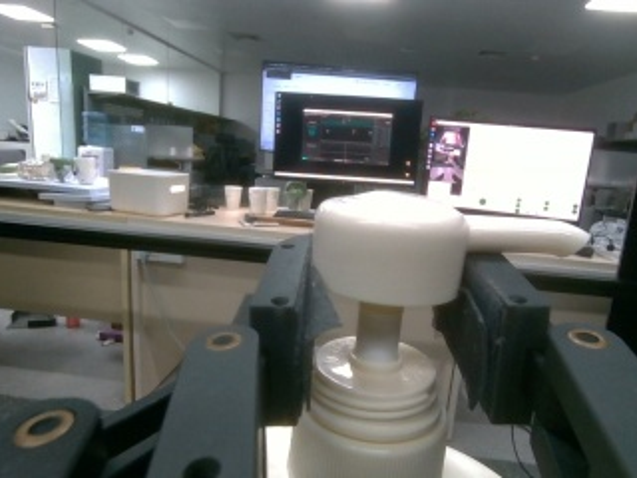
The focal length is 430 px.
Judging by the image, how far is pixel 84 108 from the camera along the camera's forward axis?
191.43 inches

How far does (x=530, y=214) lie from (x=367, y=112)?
0.752 metres

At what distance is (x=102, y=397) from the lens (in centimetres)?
175.3

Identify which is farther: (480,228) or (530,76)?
(530,76)

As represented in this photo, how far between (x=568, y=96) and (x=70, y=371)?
3924mm

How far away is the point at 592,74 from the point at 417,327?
310.4 centimetres

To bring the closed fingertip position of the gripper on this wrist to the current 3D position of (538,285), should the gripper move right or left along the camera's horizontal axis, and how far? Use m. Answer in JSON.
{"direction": "right", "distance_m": 0.493}

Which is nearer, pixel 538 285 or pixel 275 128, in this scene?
pixel 538 285

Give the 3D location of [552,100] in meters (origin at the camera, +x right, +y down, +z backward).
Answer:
(1.956, -1.157, -3.495)

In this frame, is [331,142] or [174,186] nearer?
[174,186]

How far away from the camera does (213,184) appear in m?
2.016

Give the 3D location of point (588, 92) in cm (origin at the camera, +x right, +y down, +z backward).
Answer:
(222.8, -120.9, -343.1)

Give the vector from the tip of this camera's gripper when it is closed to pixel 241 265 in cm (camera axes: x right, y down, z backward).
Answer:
(-29.0, 9.1, -147.8)

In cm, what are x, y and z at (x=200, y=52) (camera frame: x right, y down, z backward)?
(-111.9, -177.0, -416.4)

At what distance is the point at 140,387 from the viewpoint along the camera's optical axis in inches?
68.06

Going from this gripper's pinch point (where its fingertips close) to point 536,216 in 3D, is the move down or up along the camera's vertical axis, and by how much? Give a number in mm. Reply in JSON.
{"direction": "up", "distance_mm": 94}

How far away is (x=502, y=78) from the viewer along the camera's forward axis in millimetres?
3523

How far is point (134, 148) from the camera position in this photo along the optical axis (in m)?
4.513

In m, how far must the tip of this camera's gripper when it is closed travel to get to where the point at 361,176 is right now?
1.711

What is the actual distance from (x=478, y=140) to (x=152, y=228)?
118.1 centimetres

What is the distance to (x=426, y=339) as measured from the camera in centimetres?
153.4

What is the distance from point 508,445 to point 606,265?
76.4cm

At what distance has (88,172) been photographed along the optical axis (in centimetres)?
184.8

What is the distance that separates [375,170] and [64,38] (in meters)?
4.625

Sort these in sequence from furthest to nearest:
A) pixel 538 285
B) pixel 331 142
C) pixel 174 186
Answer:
pixel 331 142
pixel 174 186
pixel 538 285

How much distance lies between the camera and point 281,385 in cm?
7.8

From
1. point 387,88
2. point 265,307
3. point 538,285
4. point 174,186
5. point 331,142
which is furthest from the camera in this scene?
point 387,88
